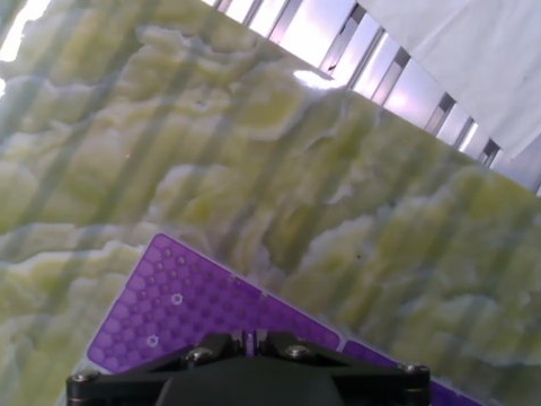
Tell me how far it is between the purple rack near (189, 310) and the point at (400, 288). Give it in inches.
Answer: 5.5 in
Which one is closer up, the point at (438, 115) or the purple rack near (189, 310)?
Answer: the purple rack near (189, 310)
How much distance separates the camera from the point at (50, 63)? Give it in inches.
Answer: 12.8 in
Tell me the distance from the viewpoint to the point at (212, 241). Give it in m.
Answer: 0.328 m
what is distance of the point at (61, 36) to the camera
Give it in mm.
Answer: 326 mm
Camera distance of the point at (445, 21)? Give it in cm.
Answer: 33.5 cm
